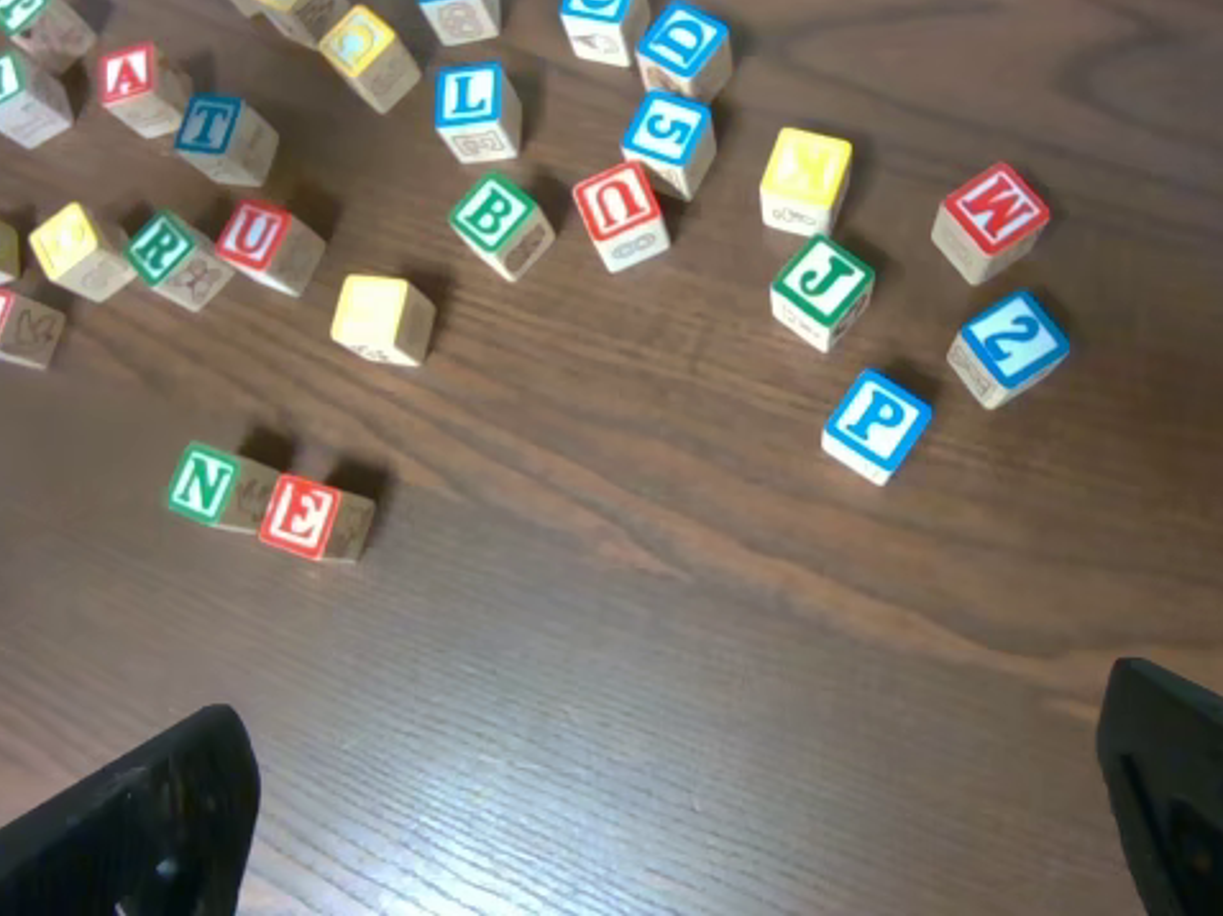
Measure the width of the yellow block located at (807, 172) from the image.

3.0 cm

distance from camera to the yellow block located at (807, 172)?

33.3 cm

